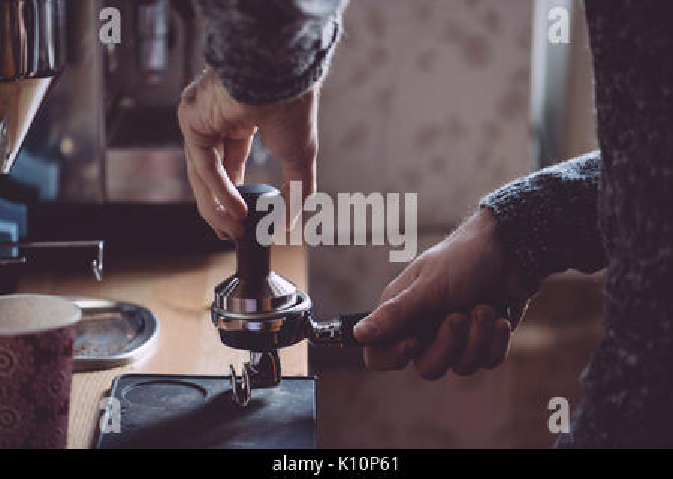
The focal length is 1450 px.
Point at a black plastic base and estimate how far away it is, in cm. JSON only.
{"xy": [211, 413], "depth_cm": 102.4}
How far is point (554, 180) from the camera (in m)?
1.039
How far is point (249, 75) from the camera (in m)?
0.879
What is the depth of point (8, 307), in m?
0.952
